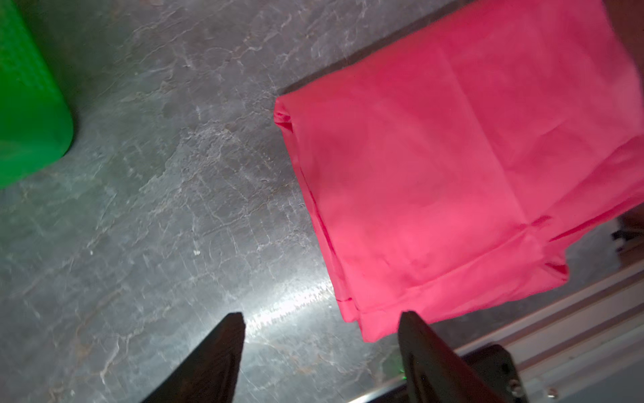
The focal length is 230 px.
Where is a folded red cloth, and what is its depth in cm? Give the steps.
Location: (453, 175)
Edges: (444, 17), (539, 292)
Apparent span = sqrt((539 - 444)^2 + (292 - 17)^2) = 291 px
Actual span ≈ 23.3 cm
Distance from the camera = focal length * actual span / apparent span = 230 * 23.3 / 291 = 18.4 cm
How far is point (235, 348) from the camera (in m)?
0.090
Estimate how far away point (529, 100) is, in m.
0.172
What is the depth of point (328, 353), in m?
0.223
